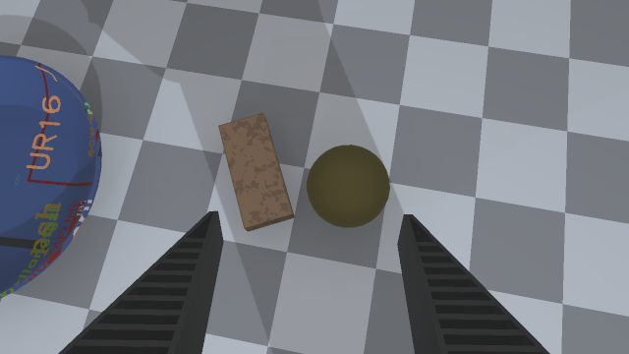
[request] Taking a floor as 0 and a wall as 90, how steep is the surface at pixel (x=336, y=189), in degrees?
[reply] 26°.
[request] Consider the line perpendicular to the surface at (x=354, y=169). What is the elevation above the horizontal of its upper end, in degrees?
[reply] 81°.
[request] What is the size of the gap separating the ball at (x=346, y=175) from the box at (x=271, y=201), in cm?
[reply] 1.0 cm.
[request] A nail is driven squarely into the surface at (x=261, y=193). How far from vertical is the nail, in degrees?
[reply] 0°.
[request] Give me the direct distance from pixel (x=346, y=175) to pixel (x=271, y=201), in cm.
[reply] 4.5 cm.
